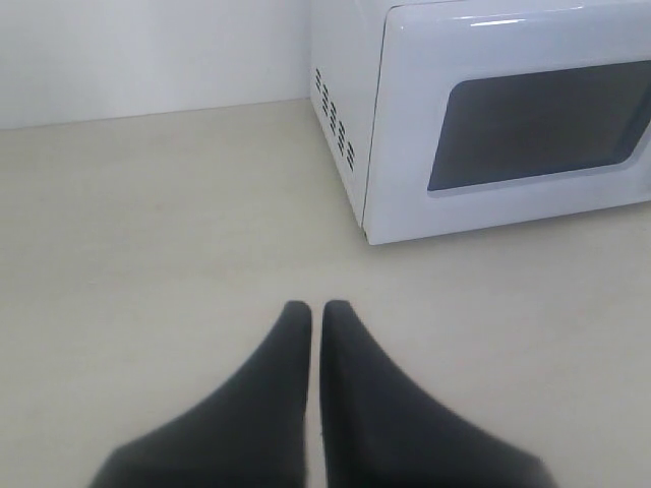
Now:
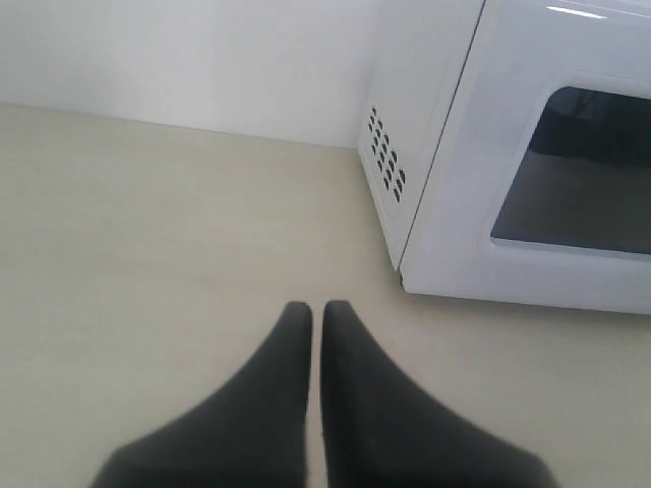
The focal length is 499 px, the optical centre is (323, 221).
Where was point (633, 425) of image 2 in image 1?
[550, 311]
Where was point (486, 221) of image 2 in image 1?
[422, 182]
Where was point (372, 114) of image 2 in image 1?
[318, 75]
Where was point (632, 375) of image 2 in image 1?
[551, 269]
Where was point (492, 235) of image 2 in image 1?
[429, 189]
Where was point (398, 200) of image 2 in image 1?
[352, 169]
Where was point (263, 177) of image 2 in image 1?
[234, 150]
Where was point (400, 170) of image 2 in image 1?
[349, 143]
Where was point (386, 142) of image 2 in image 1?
[333, 110]
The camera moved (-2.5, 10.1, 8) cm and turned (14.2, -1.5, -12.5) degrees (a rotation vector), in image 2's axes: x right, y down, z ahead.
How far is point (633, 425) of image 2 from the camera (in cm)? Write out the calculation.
Match in image 1: (550, 311)
Lens distortion: small
With the camera's turn undone = (550, 311) rotated by (-14.2, 1.5, 12.5) degrees = (546, 505)
Parallax in x = 546 - 633 = -87 px
Pixels from centre = 546 - 323 = 223 px
Depth = (focal length * move right - pixels from centre * move ahead) / parallax = (499 * (-2.5) - 223 * 8) / (-87) = (-1247.5 - 1784) / (-87) = -3031.5 / (-87) = 34.8 cm
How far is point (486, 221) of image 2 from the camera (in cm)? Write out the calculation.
Match in image 1: (422, 182)
Lens distortion: small
With the camera's turn undone = (422, 182) rotated by (-14.2, 1.5, 12.5) degrees = (430, 330)
Parallax in y = 330 - 221 = 109 px
Pixels from centre = 330 - 221 = 109 px
Depth = (focal length * move down - pixels from centre * move ahead) / parallax = (499 * 10.1 - 109 * 8) / 109 = (5039.9 - 872) / 109 = 4167.9 / 109 = 38.2 cm
